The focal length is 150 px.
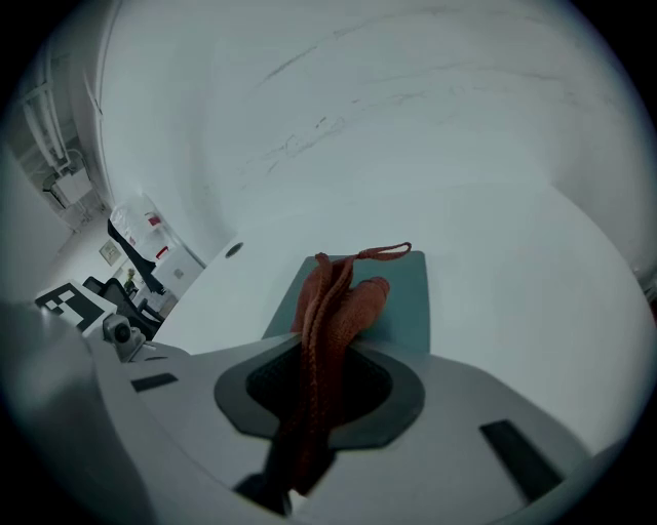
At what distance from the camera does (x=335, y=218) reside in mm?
288

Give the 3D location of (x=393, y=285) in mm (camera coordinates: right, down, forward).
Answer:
(59, 25, 133)

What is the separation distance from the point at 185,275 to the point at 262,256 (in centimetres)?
101.9

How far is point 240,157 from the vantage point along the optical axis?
316 millimetres

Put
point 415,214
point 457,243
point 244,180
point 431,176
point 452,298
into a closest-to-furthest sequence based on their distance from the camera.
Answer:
1. point 452,298
2. point 457,243
3. point 415,214
4. point 431,176
5. point 244,180

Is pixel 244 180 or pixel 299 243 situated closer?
pixel 299 243

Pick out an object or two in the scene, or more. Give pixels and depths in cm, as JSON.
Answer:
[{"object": "notebook", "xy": [406, 298], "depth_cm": 11.9}, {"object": "cloth", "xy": [334, 307], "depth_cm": 9.6}]

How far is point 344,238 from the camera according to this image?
0.233 metres

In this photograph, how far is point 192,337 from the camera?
209 mm

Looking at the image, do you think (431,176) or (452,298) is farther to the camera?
(431,176)

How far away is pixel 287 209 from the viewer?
0.393 meters

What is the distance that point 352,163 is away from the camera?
266 mm

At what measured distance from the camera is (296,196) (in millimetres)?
357

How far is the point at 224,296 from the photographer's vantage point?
0.258 m

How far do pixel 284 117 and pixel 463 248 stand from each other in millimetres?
360

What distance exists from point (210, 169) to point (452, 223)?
1.934 ft

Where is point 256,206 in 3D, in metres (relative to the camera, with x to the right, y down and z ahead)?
(-0.210, -0.152, 0.419)

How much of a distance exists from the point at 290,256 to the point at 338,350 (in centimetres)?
19.9
